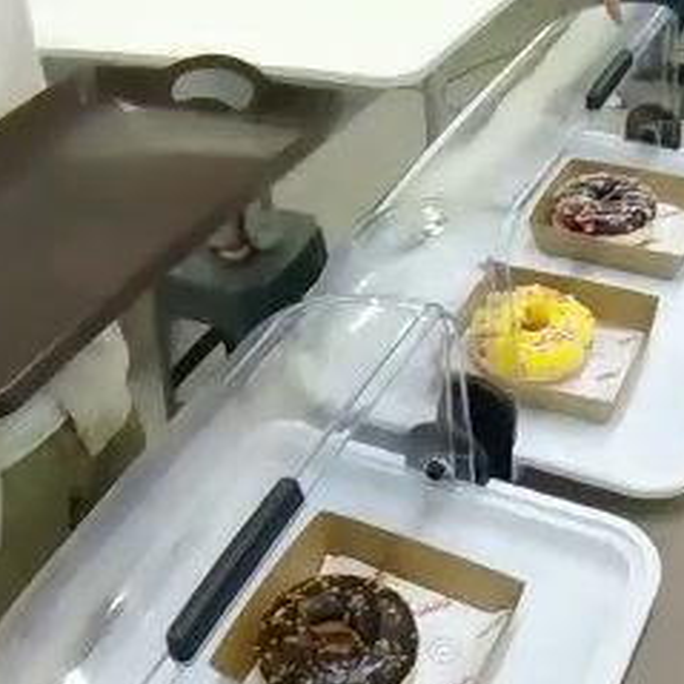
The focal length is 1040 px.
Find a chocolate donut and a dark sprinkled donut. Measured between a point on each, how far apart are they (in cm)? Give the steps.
Chocolate donut: pixel (339, 636), depth ≈ 58.2 cm
Dark sprinkled donut: pixel (599, 204), depth ≈ 87.0 cm
Gap across the image ≈ 37.7 cm
Depth gap = 87.0 - 58.2 = 28.8 cm
Straight-line distance = √(gap across the image² + depth gap²) = √(37.7² + 28.8²) = 47.4 cm
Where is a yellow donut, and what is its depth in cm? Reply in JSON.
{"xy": [530, 333], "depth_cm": 78.1}
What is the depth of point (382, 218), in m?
0.631
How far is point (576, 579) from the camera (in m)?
0.636
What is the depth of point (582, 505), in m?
0.655
